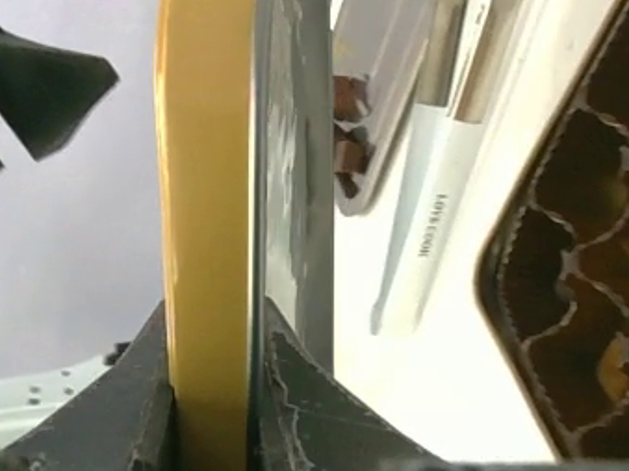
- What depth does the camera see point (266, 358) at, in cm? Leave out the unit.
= 10.8
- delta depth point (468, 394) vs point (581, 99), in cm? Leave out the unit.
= 13.8
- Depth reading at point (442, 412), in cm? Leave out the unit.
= 45.6
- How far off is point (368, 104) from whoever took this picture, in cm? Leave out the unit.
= 62.1
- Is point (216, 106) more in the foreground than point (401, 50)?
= Yes
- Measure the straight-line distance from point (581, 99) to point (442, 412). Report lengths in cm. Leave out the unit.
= 21.8
